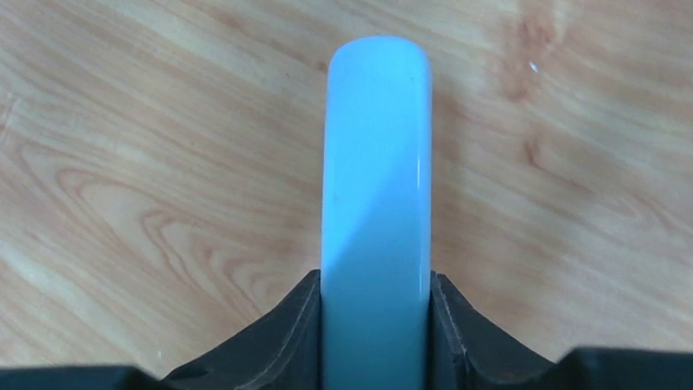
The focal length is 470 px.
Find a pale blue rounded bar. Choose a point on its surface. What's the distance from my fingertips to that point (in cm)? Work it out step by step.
Where the fingertips would meet: pixel (355, 286), depth ~ 14.9 cm
Pale blue rounded bar: pixel (377, 112), depth ~ 11.8 cm
Forward = object depth - fingertip depth = 11.8 - 14.9 = -3.1 cm
Right of the fingertips ~ 0.7 cm
Down from the fingertips ~ -4.8 cm
Total distance = sqrt(forward**2 + right**2 + down**2) = sqrt((-3.1)**2 + 0.7**2 + (-4.8)**2) = 5.8 cm
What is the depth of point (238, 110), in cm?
16.9
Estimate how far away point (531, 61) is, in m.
0.15
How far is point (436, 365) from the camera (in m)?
0.11
